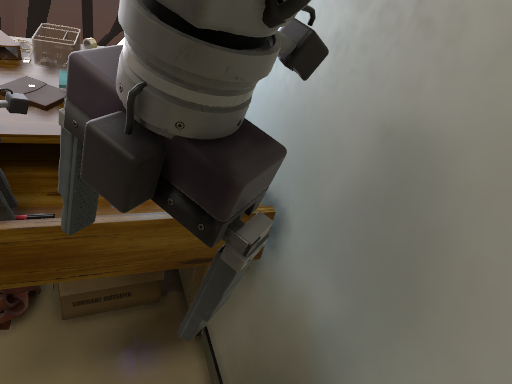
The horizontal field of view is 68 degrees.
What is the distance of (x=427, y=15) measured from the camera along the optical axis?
1.315 ft

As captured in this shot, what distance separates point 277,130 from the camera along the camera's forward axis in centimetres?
72.3

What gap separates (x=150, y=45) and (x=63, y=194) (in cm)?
16.7

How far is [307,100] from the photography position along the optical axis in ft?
2.04

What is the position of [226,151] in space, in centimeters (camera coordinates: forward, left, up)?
(17.5, 1.4, 1.9)

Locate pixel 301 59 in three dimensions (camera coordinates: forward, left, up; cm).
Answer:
(21.9, -2.6, 7.6)

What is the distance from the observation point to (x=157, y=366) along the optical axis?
1164 mm

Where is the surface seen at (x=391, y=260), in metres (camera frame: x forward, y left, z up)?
(0.462, -0.164, -0.083)

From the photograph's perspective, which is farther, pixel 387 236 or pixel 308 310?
pixel 308 310

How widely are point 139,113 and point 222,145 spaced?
3.9 cm

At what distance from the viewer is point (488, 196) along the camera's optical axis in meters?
0.35

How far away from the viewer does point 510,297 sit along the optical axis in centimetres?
33.2

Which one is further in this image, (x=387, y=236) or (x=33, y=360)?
(x=33, y=360)

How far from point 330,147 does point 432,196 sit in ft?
0.64

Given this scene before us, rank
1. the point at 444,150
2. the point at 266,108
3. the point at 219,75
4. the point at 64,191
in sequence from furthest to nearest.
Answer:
the point at 266,108, the point at 444,150, the point at 64,191, the point at 219,75

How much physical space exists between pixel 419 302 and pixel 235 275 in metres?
0.30

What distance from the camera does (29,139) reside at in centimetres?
67.6

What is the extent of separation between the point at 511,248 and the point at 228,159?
28.9cm

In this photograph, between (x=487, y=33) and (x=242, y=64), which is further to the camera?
(x=487, y=33)

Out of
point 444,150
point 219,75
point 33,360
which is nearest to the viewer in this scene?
point 219,75

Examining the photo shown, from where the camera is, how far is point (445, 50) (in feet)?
1.25

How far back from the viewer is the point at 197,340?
1.26 m

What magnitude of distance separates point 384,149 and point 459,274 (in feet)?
0.55
